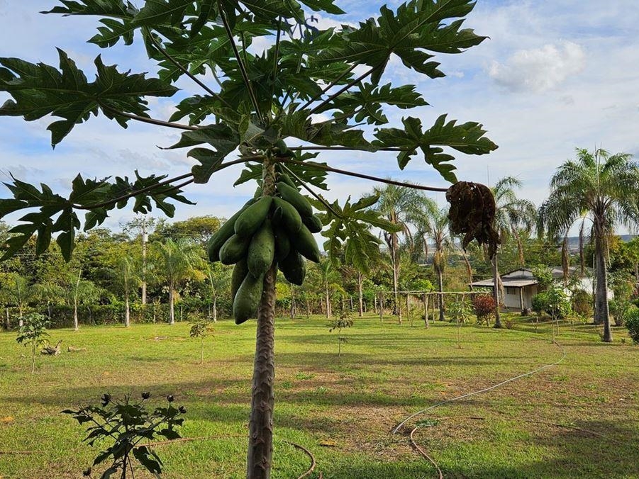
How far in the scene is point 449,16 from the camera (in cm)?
194

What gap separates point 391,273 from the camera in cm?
3570

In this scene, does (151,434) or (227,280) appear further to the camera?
(227,280)

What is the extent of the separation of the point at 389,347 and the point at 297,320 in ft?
53.0

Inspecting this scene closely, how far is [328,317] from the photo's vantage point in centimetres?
3346

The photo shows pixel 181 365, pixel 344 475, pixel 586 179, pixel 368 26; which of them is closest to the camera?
pixel 368 26

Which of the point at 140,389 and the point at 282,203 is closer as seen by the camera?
the point at 282,203

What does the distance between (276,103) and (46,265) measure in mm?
34958

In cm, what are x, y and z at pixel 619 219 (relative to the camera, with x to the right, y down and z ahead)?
(1069, -72, 1830)

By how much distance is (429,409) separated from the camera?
8257mm

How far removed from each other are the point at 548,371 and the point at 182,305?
27.6 meters

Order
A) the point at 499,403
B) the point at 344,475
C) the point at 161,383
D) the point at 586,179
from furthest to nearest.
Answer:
the point at 586,179
the point at 161,383
the point at 499,403
the point at 344,475

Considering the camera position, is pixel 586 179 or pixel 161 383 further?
pixel 586 179

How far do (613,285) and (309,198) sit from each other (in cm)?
2588

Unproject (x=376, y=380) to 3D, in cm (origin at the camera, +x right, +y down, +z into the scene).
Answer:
(122, 305, 1088)

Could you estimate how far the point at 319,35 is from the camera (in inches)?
95.7

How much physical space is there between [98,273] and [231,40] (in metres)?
38.4

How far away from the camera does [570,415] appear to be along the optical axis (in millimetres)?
7969

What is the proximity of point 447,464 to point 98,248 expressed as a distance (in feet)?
121

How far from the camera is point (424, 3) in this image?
193cm

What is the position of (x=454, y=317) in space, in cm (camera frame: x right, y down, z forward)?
(691, 400, 2603)

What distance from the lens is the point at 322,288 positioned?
3557 cm

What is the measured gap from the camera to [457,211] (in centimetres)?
210
